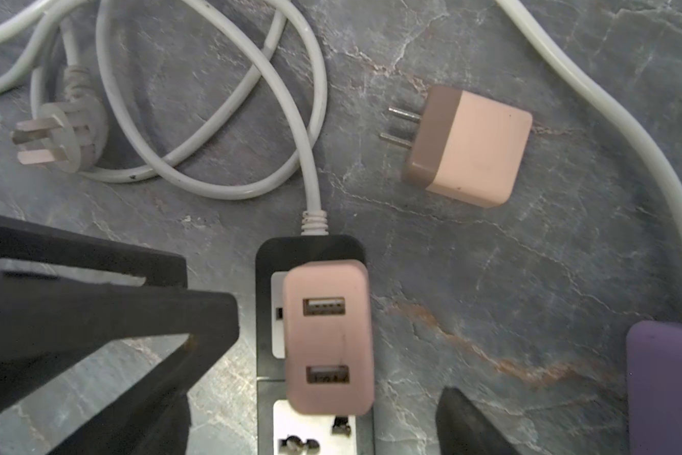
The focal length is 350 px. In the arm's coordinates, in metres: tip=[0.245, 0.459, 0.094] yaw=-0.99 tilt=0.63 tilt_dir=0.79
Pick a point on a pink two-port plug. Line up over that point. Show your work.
Pink two-port plug: pixel (328, 336)
Spot straight below the gripper: (310, 400)
Gap right in the picture ≈ 0.007 m
Gap up in the picture ≈ 0.017 m
Picture right, in the arm's axes = (cos(yaw), sin(yaw)) = (cos(-0.99), sin(-0.99)) = (0.549, -0.836)
Picture up, in the arm's axes = (-sin(yaw), cos(yaw)) = (0.836, 0.549)
Move = gap right × picture right + gap up × picture up = 0.007 × (0.549, -0.836) + 0.017 × (0.836, 0.549) = (0.018, 0.003) m
Target = tip + move = (0.245, 0.459) + (0.018, 0.003) = (0.263, 0.462) m
Length of the move = √(0.018² + 0.003²) = 0.018 m
Lined up before moving (within 0.02 m)? 0.018 < 0.02, so yes
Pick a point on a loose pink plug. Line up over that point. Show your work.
Loose pink plug: pixel (469, 150)
Spot straight below the gripper: (310, 400)
Gap right in the picture ≈ 0.064 m
Gap up in the picture ≈ 0.083 m
Picture right, in the arm's axes = (cos(yaw), sin(yaw)) = (cos(-0.99), sin(-0.99)) = (0.549, -0.836)
Picture up, in the arm's axes = (-sin(yaw), cos(yaw)) = (0.836, 0.549)
Move = gap right × picture right + gap up × picture up = 0.064 × (0.549, -0.836) + 0.083 × (0.836, 0.549) = (0.105, -0.008) m
Target = tip + move = (0.245, 0.459) + (0.105, -0.008) = (0.350, 0.451) m
Length of the move = √(0.105² + (-0.008)²) = 0.105 m
Lined up before moving (within 0.02 m)? 0.105 ≥ 0.02, so no
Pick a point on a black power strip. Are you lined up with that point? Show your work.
Black power strip: pixel (314, 452)
Spot straight below the gripper: (310, 400)
Gap right in the picture ≈ -0.004 m
Gap up in the picture ≈ -0.034 m
Picture right, in the arm's axes = (cos(yaw), sin(yaw)) = (cos(-0.99), sin(-0.99)) = (0.549, -0.836)
Picture up, in the arm's axes = (-sin(yaw), cos(yaw)) = (0.836, 0.549)
Move = gap right × picture right + gap up × picture up = -0.004 × (0.549, -0.836) + (-0.034) × (0.836, 0.549) = (-0.031, -0.015) m
Target = tip + move = (0.245, 0.459) + (-0.031, -0.015) = (0.214, 0.444) m
Length of the move = √((-0.031)² + (-0.015)²) = 0.034 m
Lined up (within 0.02 m)? 0.034 ≥ 0.02, so no
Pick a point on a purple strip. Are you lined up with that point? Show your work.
Purple strip: pixel (676, 395)
Spot straight below the gripper: (310, 400)
Gap right in the picture ≈ 0.132 m
Gap up in the picture ≈ -0.010 m
Picture right, in the arm's axes = (cos(yaw), sin(yaw)) = (cos(-0.99), sin(-0.99)) = (0.549, -0.836)
Picture up, in the arm's axes = (-sin(yaw), cos(yaw)) = (0.836, 0.549)
Move = gap right × picture right + gap up × picture up = 0.132 × (0.549, -0.836) + (-0.010) × (0.836, 0.549) = (0.064, -0.116) m
Target = tip + move = (0.245, 0.459) + (0.064, -0.116) = (0.309, 0.343) m
Length of the move = √(0.064² + (-0.116)²) = 0.132 m
Lined up (within 0.02 m)? 0.132 ≥ 0.02, so no
